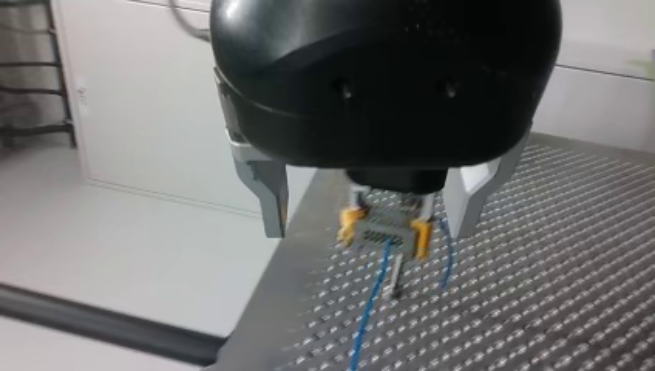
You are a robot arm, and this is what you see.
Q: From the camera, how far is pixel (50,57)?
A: about 1776 mm
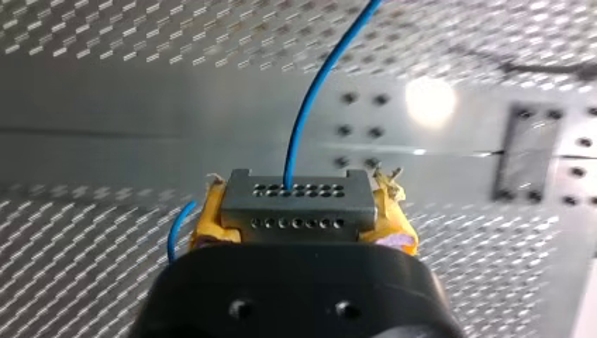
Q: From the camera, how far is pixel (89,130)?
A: about 394 mm
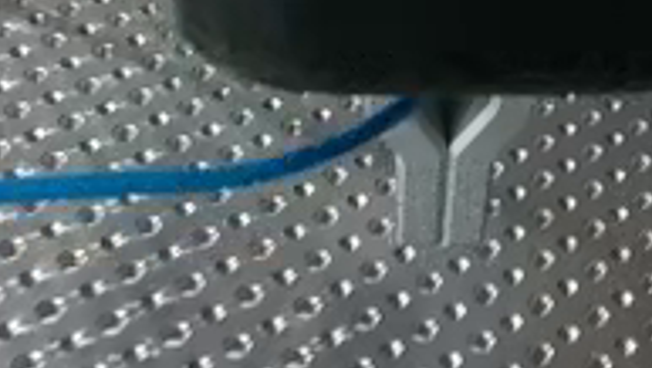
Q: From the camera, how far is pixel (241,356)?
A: about 330 mm
